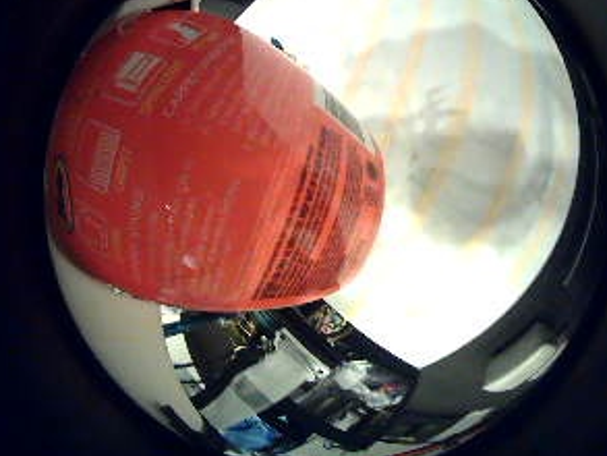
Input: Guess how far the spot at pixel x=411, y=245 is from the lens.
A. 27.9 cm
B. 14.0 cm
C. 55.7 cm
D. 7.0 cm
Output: B.
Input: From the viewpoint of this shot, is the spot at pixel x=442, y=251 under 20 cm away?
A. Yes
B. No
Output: A.
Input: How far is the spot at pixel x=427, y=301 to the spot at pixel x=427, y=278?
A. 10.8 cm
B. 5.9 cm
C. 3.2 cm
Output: C.
